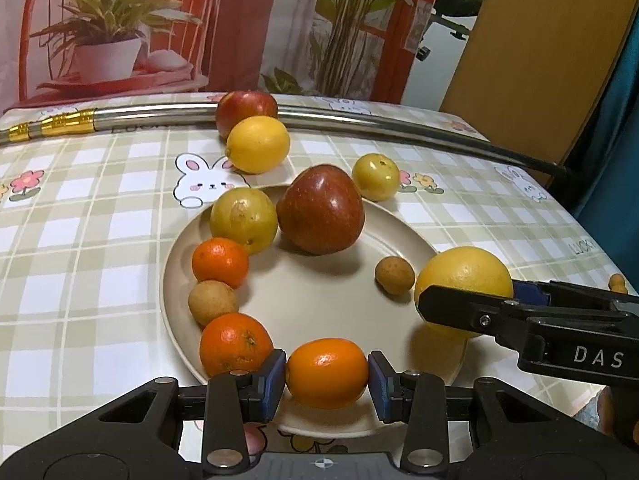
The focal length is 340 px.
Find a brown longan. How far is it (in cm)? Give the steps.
Position in the image: (213, 301)
Endpoints: (190, 311), (233, 289)
Size in pixels = sqrt((233 - 190)^2 + (311 - 289)^2) = 48 px
True size: about 2.7 cm
Depth = focal length * true size / size in pixels = 340 * 2.7 / 48 = 19.1 cm
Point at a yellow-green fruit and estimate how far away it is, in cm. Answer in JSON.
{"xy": [243, 218], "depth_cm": 20.6}
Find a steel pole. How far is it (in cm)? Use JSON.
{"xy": [375, 122], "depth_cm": 42.5}
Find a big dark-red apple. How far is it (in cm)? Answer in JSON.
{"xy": [320, 209], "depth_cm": 21.5}
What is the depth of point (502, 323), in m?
0.133
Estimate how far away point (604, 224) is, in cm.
48.0
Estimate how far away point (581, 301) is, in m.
0.164
